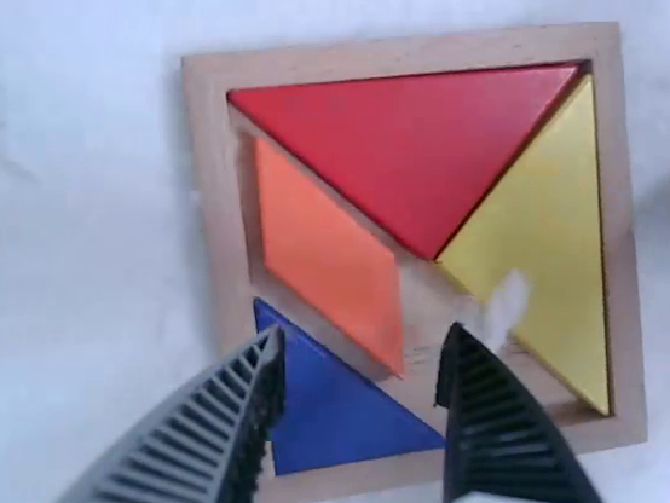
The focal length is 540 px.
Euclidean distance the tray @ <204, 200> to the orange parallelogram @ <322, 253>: 3.5 cm
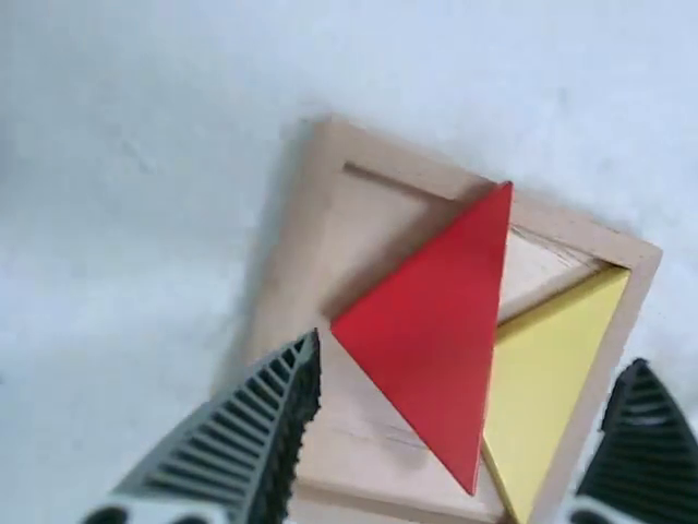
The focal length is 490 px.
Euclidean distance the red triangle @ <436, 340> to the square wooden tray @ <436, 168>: 5.3 cm
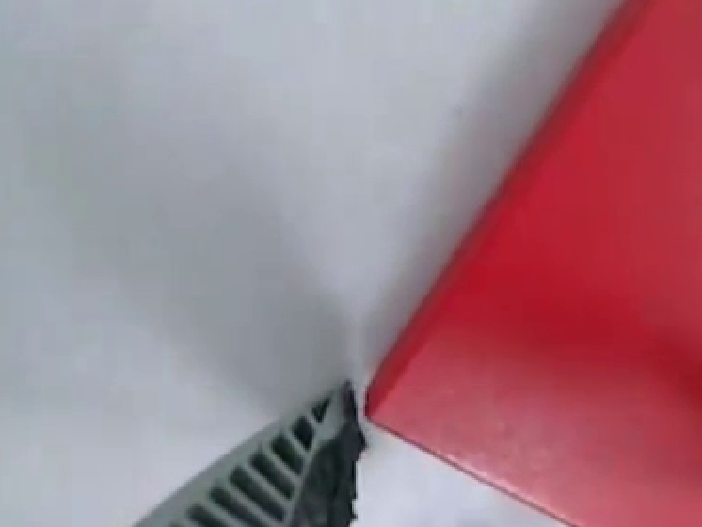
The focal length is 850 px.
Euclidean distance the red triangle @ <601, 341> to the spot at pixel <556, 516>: 2.7 cm
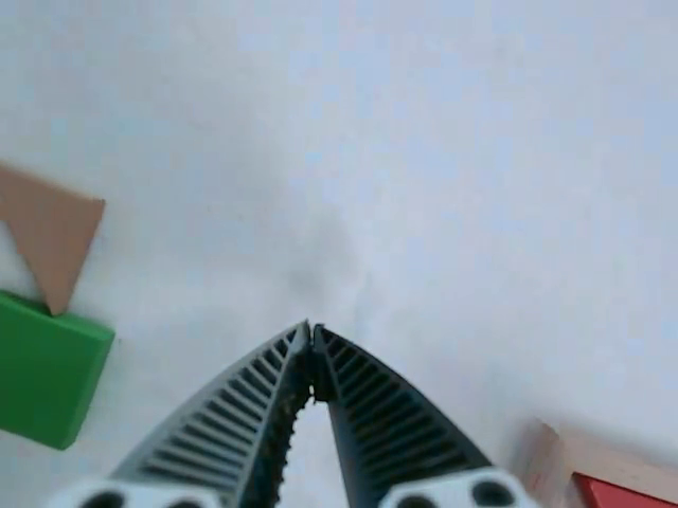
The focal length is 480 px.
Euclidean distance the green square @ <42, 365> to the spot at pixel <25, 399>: 1.1 cm
